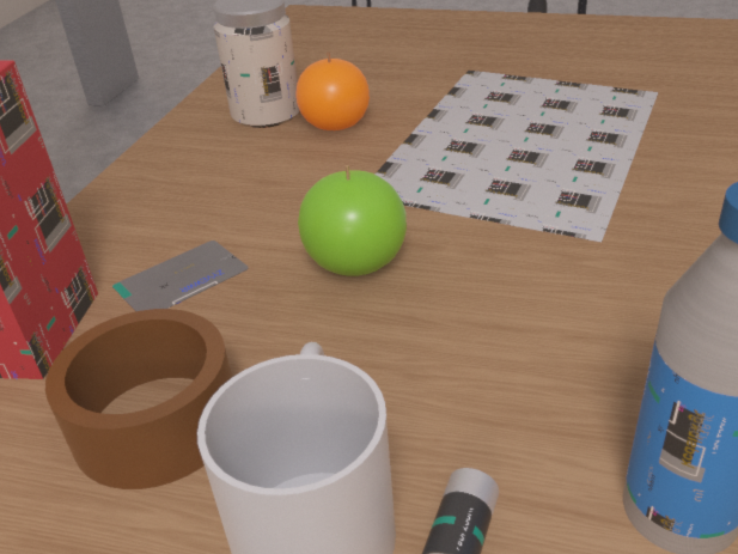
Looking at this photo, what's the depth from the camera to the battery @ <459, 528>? about 0.349 m
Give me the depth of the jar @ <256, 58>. about 0.723 m
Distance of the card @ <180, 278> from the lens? about 0.569 m
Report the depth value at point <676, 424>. about 0.315 m
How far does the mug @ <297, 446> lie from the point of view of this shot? about 0.395 m
